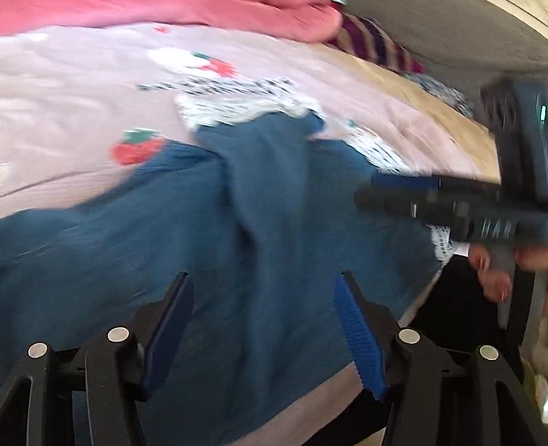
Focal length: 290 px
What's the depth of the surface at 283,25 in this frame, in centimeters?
85.6 centimeters.
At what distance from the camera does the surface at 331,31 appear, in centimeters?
Looks like 102.7 centimeters.
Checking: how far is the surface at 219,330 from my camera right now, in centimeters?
Roughly 16.2 centimeters.
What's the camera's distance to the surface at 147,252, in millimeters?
Looks like 181 millimeters.
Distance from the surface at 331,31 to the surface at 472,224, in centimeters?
It's about 119.5 centimeters.
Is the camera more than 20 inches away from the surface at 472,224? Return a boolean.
False
